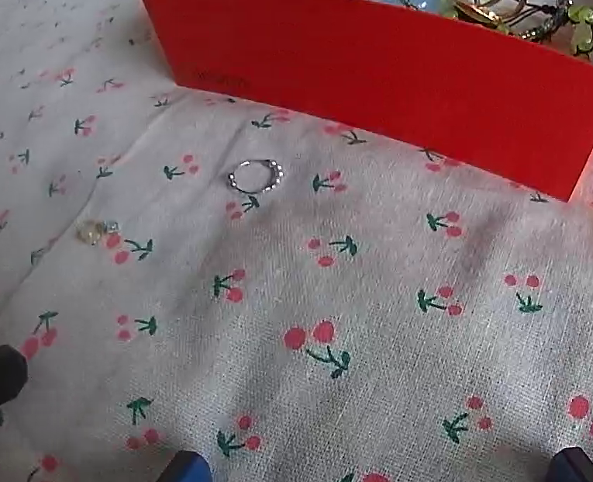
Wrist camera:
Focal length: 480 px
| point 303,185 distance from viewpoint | 0.16 meters |
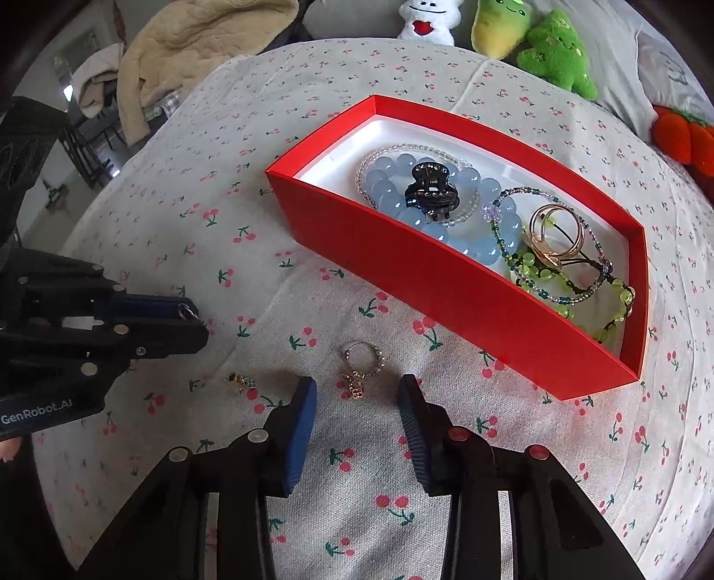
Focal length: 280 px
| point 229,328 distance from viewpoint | 0.13 meters |
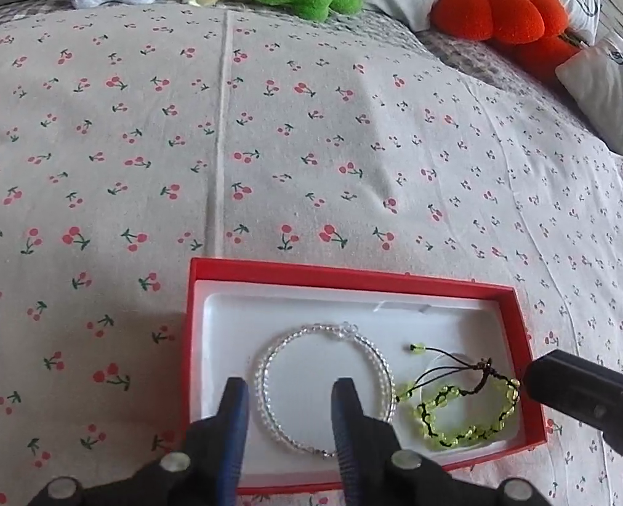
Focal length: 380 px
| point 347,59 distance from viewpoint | 0.34 meters |
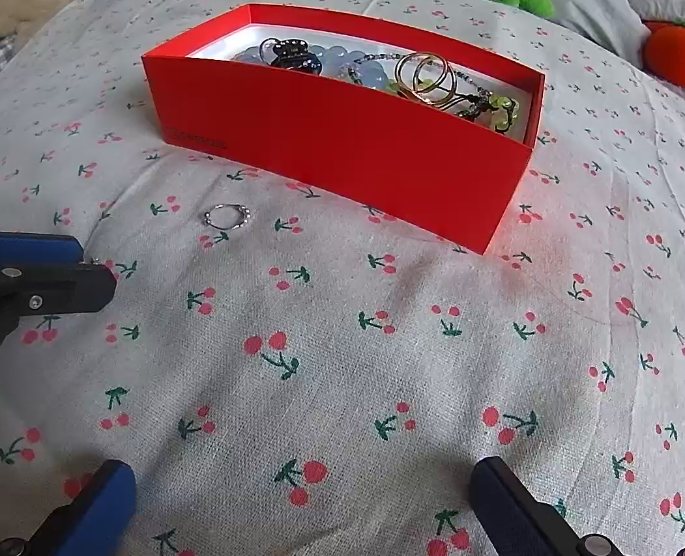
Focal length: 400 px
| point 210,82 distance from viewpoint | 0.16 meters |
